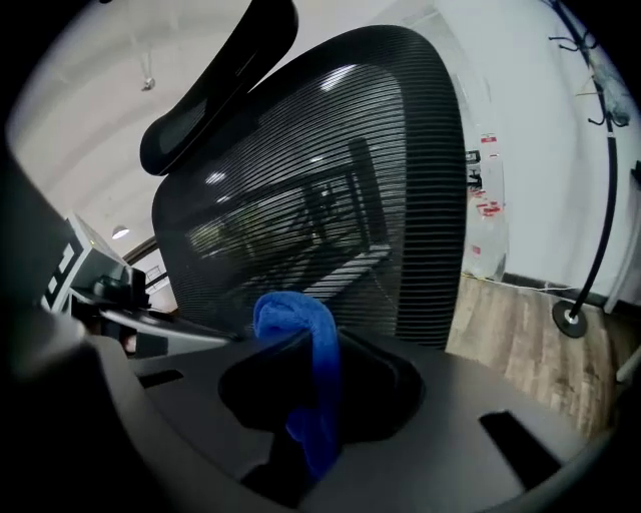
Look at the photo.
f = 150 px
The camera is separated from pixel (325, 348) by 96 mm.
